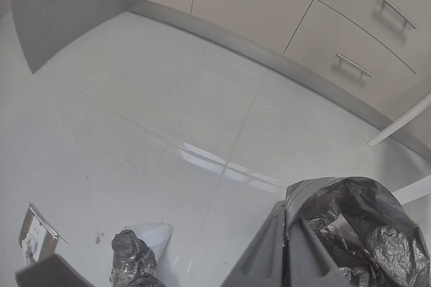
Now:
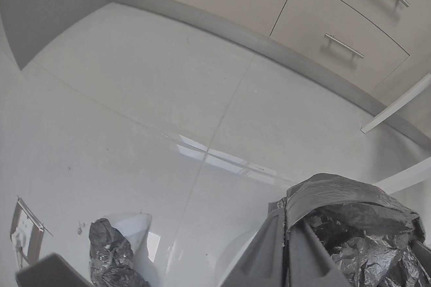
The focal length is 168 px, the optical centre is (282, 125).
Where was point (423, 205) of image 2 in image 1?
[426, 216]
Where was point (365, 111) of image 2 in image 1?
[372, 126]
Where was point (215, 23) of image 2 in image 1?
[230, 38]
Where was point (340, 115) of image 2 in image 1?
[348, 129]
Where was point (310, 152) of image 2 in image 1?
[321, 166]
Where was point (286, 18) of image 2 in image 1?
[300, 37]
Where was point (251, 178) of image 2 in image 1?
[267, 191]
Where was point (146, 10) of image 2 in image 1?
[161, 22]
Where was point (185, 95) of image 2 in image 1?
[204, 109]
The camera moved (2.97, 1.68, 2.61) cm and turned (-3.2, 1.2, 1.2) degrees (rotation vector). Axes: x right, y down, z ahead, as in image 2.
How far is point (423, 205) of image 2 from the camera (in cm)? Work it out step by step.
In image 1: (426, 216)
Lens distortion: too large to triangulate
Depth by eye: about 61.9 cm
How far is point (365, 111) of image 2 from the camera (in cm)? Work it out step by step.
In image 1: (372, 126)
Lens distortion: too large to triangulate
Depth by eye: about 78.0 cm
